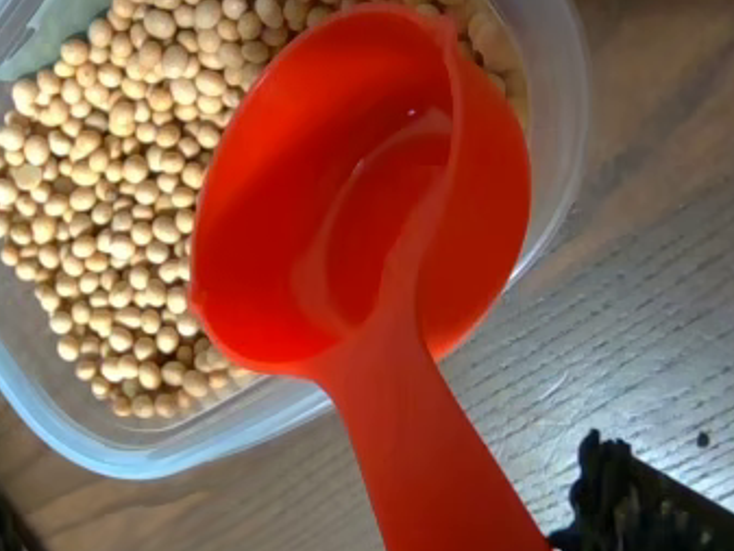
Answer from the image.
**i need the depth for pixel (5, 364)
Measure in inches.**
roughly 6.9 in

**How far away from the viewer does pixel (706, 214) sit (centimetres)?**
roughly 18.5 cm

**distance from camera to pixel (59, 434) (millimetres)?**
roughly 174 mm

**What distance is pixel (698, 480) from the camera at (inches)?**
roughly 8.0 in

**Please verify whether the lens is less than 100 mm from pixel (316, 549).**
no

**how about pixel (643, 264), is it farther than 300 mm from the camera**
no

